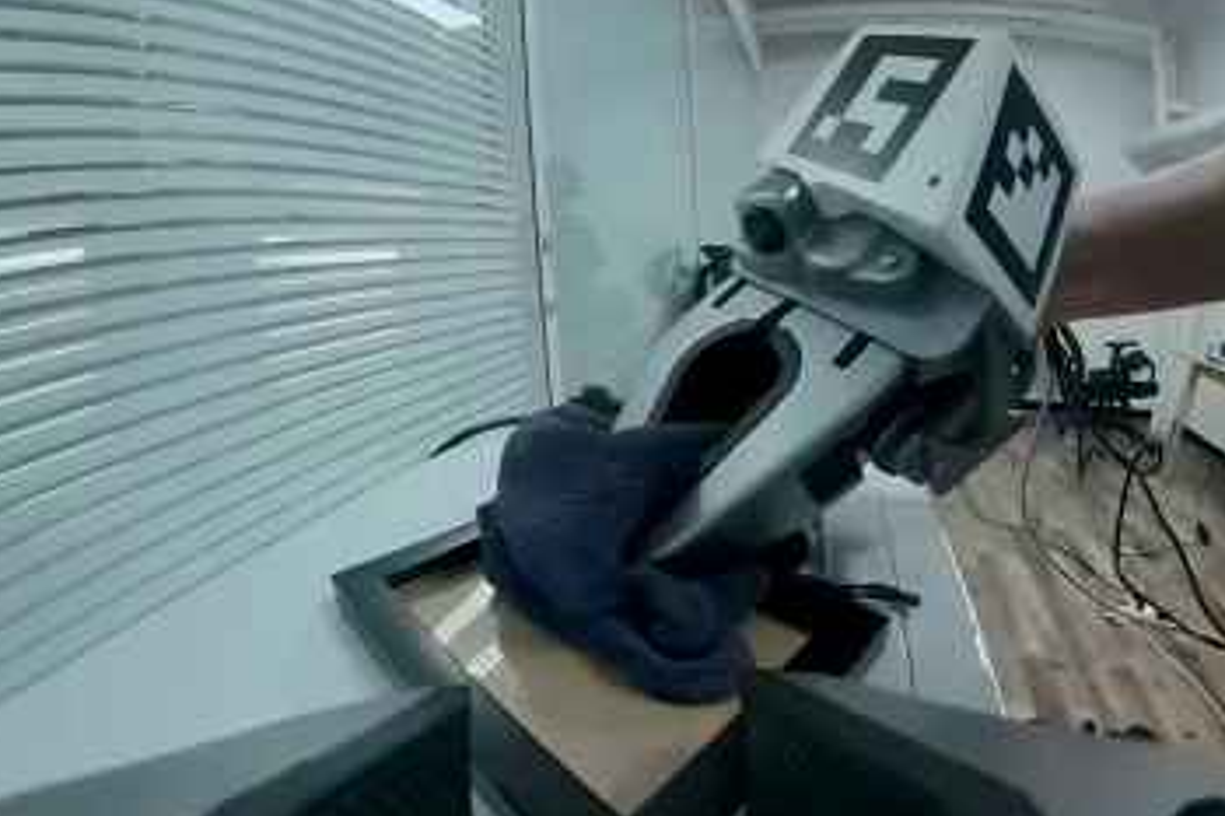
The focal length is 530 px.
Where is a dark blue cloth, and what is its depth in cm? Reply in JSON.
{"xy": [582, 492], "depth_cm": 16.0}
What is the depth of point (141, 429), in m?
0.304
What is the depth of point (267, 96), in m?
0.367
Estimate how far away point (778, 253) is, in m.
0.170
